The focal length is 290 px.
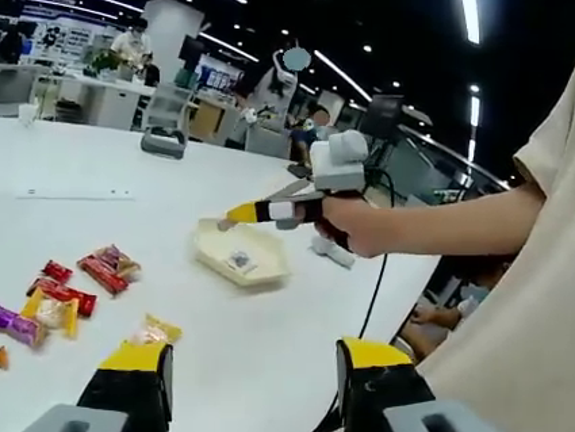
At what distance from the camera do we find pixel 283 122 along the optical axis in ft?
6.073

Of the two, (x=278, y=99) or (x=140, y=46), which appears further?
(x=140, y=46)

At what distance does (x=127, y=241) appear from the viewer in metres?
0.444

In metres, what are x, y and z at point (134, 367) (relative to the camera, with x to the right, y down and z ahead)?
(-0.051, 0.054, 0.079)

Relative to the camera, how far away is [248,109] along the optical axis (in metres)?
1.699

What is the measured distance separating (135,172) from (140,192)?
0.431 feet

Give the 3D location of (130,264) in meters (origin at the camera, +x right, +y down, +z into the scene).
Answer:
(-0.227, 0.073, 0.369)

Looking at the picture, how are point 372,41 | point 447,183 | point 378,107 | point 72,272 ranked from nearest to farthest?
point 72,272 < point 378,107 < point 372,41 < point 447,183

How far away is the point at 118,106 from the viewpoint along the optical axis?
234.1 centimetres

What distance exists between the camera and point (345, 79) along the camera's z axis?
533.0 cm

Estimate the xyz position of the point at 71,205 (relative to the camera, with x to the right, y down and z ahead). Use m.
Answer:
(-0.415, -0.019, 0.438)

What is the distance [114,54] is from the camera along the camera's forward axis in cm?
239.2

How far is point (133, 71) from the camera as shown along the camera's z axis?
3066mm

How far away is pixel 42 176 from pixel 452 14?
3843 mm

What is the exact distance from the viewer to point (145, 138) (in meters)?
0.895

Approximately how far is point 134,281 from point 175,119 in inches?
115.20

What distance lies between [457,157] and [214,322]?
6.248 m

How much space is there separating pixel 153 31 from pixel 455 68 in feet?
17.757

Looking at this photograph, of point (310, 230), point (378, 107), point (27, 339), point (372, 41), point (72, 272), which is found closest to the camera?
point (27, 339)

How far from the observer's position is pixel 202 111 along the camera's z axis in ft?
14.810

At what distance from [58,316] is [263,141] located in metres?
1.651

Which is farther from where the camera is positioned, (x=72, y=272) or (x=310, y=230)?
(x=310, y=230)

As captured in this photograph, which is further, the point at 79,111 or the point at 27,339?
the point at 79,111
